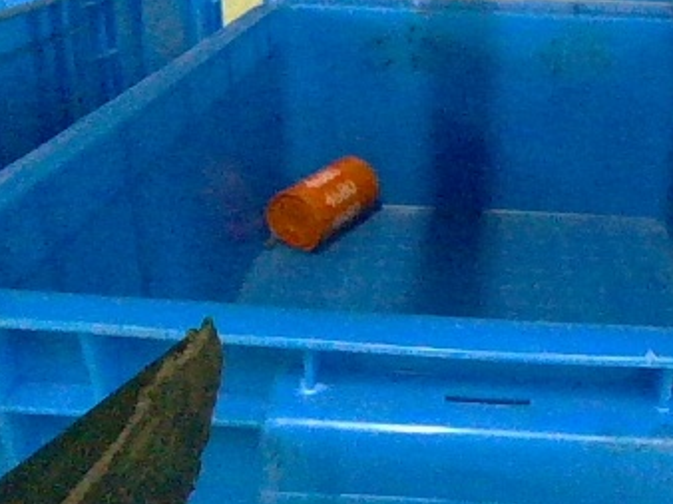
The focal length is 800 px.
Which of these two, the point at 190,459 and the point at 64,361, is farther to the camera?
the point at 64,361

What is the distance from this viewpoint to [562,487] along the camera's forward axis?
0.625 feet

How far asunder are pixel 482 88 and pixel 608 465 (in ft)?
1.40

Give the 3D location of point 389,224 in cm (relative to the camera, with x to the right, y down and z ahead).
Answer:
(4.0, -2.1, 60.2)

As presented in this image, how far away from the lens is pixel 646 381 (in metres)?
0.18

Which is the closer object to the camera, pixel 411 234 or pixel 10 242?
pixel 10 242

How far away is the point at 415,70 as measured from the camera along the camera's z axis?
57.5 cm

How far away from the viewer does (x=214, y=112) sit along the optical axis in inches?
17.64

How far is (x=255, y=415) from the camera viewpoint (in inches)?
7.99

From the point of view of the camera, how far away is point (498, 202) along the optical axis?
60.9 centimetres

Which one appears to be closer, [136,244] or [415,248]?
[136,244]

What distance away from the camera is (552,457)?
0.611ft

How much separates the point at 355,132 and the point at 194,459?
0.51 meters

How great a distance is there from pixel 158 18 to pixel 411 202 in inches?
15.64

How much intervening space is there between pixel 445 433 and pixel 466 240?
0.40 m

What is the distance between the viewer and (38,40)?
58.2cm

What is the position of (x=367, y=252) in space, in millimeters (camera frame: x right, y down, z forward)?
(23, 0, 570)
